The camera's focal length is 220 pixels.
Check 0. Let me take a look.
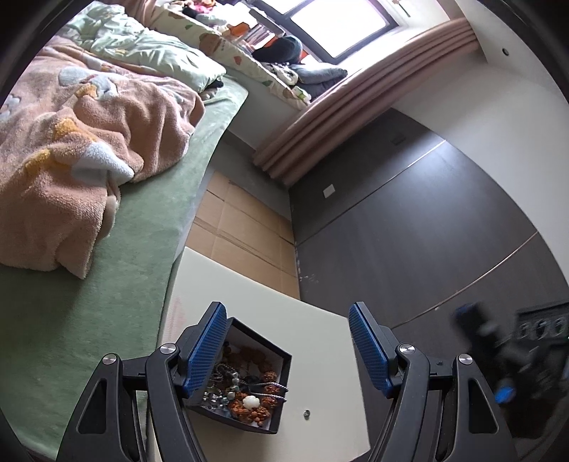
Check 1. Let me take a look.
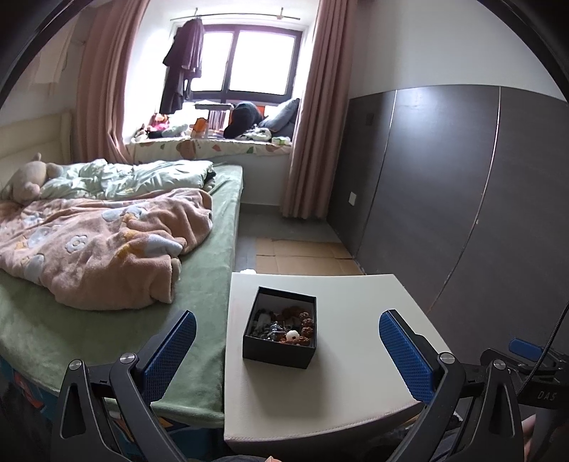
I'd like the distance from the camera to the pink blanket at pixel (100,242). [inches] approximately 13.8 inches
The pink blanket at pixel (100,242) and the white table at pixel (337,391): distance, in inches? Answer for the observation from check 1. approximately 21.3 inches
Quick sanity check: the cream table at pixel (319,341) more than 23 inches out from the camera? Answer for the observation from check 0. no
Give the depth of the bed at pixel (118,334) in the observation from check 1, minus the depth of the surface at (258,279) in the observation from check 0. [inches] -30.4 inches
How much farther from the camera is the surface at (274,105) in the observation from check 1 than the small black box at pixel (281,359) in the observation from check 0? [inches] 79.9 inches
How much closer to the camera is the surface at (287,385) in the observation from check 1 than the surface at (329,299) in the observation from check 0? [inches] 30.8 inches
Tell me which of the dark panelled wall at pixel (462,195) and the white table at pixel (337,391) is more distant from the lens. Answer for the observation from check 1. the dark panelled wall
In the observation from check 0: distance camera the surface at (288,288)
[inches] approximately 46.5 inches
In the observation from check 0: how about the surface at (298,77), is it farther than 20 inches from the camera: yes
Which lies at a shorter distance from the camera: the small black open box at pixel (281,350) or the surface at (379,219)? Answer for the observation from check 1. the small black open box at pixel (281,350)
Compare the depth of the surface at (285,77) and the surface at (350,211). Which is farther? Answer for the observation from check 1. the surface at (285,77)
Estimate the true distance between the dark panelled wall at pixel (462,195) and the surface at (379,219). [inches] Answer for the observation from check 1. approximately 23.7 inches
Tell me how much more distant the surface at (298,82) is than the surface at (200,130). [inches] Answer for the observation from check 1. approximately 16.6 inches
